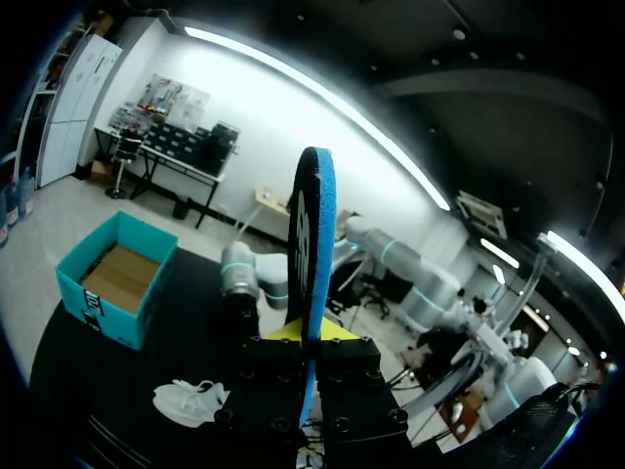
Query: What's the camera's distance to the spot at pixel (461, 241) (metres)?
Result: 4.52 meters
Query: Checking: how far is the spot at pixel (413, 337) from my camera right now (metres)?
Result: 3.22 meters
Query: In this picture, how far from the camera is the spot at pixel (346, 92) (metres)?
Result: 2.44 meters
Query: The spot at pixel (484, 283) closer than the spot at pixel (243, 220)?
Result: Nope
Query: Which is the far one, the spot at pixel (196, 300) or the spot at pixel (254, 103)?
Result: The spot at pixel (254, 103)
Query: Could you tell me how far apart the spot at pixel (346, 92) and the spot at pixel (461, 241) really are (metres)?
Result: 4.64 meters
